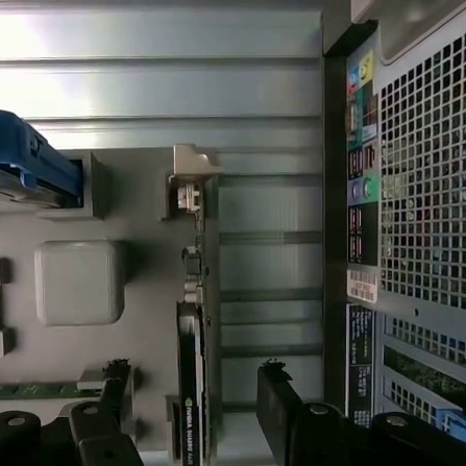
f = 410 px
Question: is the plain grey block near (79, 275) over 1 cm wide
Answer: Yep

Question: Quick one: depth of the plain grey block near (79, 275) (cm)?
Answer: 13.7

